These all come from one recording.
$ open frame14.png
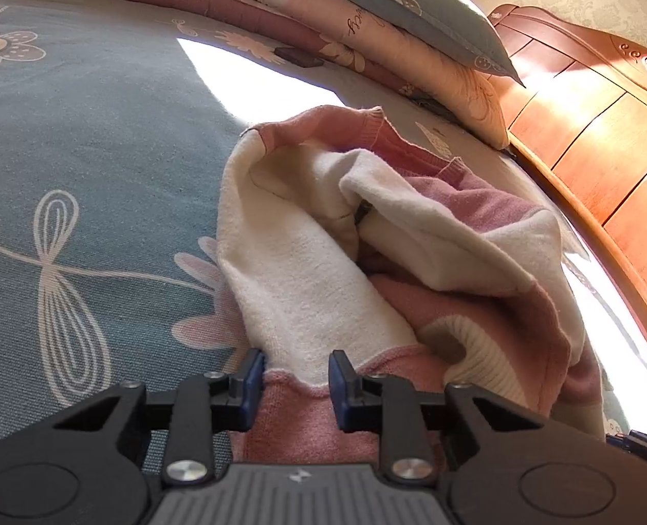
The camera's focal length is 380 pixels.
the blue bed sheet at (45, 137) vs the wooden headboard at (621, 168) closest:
the blue bed sheet
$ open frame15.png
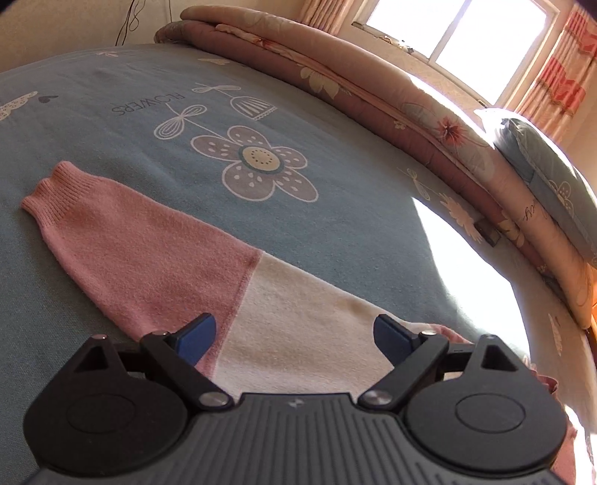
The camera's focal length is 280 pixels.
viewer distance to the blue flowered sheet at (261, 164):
338mm
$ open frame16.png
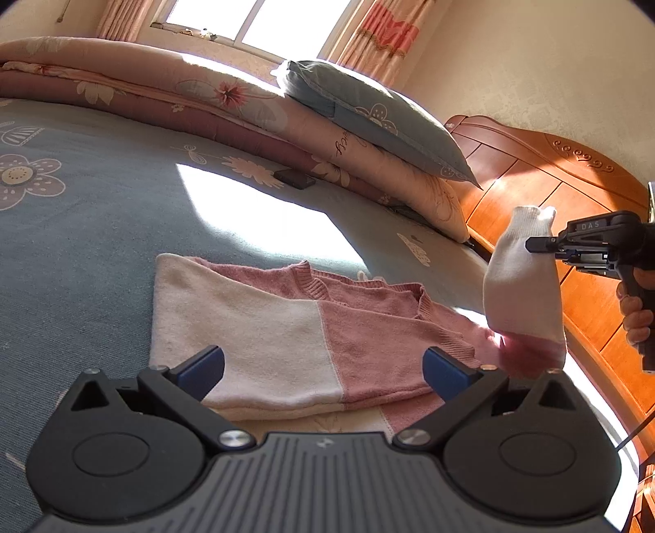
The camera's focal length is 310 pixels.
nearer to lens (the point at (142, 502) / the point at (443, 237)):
the point at (142, 502)
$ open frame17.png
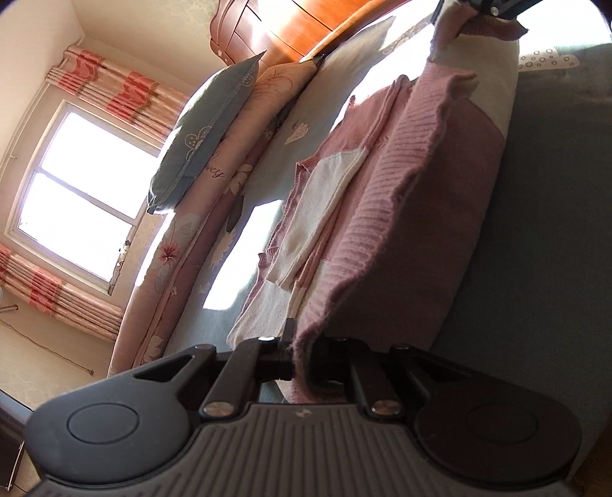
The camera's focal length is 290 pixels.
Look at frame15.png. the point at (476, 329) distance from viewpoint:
299mm
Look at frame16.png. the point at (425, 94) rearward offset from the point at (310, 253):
1484mm
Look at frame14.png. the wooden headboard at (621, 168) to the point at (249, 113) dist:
982mm
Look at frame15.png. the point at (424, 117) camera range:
616mm
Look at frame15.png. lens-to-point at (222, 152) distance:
326mm
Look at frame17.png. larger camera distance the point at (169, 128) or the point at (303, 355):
the point at (169, 128)
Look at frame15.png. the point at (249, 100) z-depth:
478mm
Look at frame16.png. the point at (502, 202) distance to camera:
1061mm
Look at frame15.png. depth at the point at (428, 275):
325mm
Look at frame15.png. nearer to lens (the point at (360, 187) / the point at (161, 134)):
the point at (161, 134)
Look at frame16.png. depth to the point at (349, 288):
379mm
